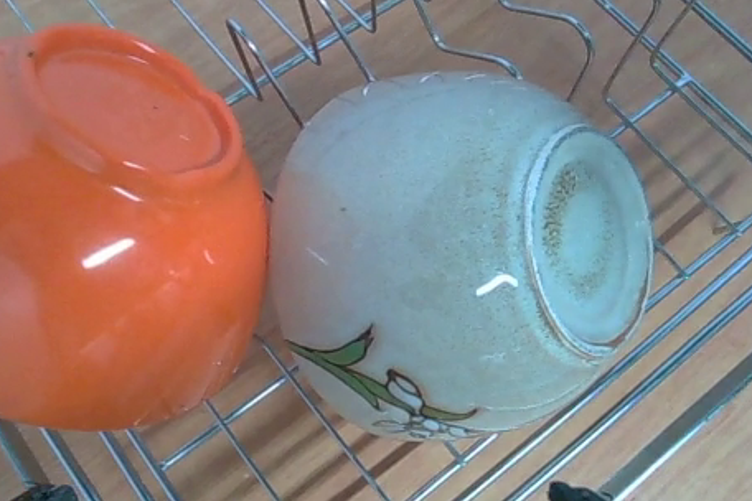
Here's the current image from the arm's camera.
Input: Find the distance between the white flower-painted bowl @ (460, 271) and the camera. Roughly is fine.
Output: around 151mm
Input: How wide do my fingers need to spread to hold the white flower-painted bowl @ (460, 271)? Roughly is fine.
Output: around 104mm
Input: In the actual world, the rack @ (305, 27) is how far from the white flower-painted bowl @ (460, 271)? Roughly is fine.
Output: around 213mm
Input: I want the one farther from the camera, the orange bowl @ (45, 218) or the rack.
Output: the rack
